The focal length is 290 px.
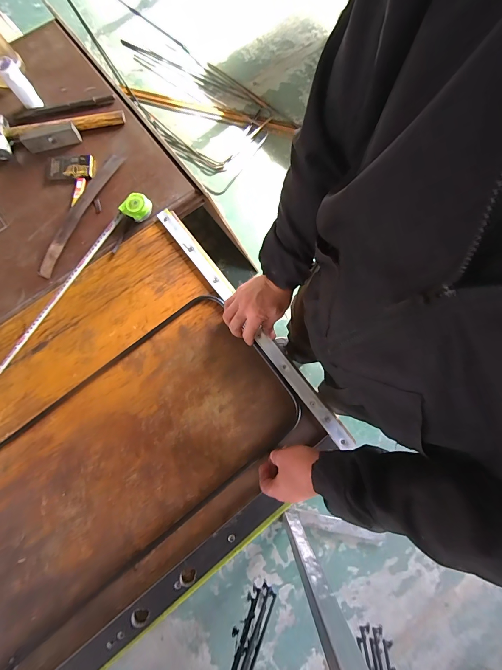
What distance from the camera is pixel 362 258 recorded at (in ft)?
0.82

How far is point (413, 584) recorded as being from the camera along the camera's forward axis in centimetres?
125.4

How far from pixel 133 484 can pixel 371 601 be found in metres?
1.22

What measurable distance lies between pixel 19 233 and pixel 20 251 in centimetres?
4.5

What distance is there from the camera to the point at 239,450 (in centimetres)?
58.7

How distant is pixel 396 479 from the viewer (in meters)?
0.34

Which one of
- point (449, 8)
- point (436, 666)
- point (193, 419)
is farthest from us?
point (436, 666)

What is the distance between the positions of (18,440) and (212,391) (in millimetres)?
391

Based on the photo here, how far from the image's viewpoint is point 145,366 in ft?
2.00

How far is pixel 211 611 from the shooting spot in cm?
119.3

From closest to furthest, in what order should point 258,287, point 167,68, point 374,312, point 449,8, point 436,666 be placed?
1. point 449,8
2. point 374,312
3. point 258,287
4. point 436,666
5. point 167,68

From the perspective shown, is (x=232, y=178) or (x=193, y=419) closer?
(x=193, y=419)

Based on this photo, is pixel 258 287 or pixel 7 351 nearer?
pixel 258 287

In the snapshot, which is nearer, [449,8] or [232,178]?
[449,8]

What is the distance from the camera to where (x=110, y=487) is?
0.58m

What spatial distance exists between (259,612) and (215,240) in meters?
1.46

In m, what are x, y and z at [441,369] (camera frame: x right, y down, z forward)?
(0.140, 0.024, 0.218)

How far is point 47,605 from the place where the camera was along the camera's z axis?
0.54m

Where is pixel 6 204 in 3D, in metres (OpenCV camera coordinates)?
(-0.569, -0.306, 0.666)

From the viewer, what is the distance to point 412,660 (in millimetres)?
1197

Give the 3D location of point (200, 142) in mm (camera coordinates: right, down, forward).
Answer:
(-274, -1050, 1538)

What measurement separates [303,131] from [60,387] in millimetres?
626

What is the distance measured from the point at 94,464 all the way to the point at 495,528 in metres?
0.61
